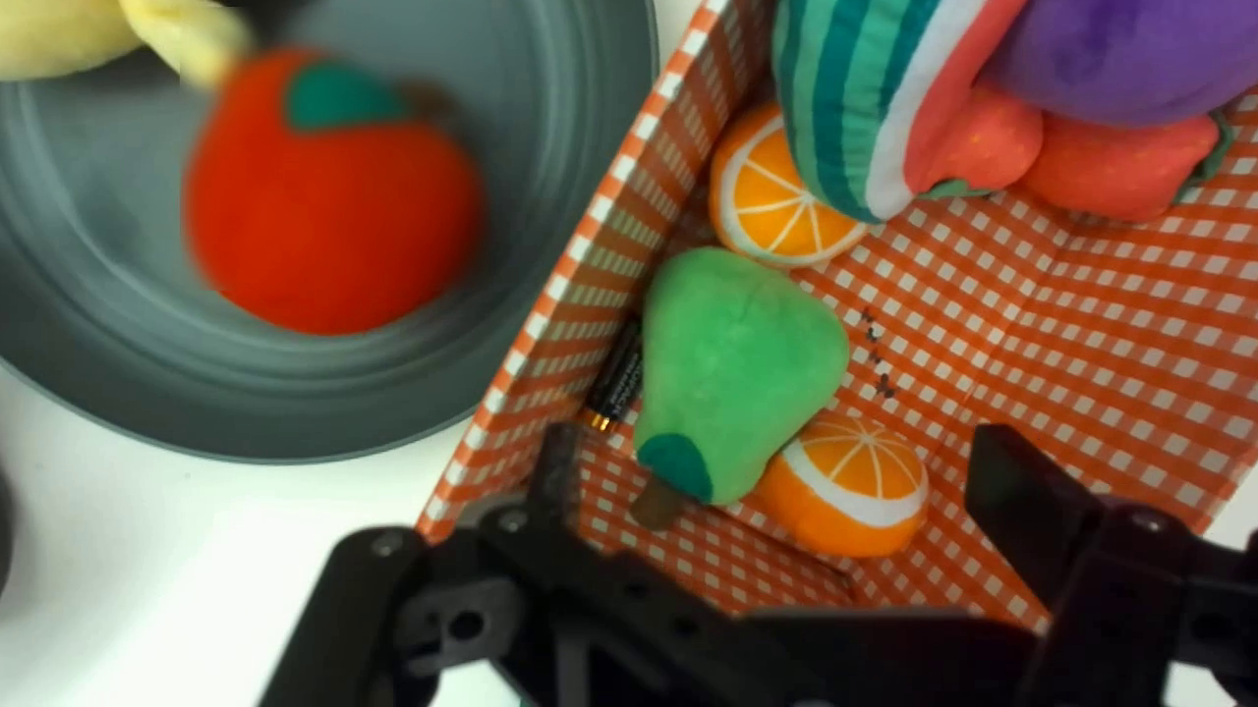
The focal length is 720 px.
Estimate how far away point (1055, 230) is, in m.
0.269
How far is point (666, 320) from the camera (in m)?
0.227
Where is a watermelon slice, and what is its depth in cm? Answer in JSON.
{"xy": [855, 108], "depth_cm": 16.9}
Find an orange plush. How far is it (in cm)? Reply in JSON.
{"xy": [850, 486], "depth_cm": 23.1}
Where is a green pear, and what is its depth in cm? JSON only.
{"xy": [737, 363], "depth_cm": 21.4}
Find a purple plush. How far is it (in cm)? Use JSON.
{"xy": [1111, 59], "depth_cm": 16.1}
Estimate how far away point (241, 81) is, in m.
0.191
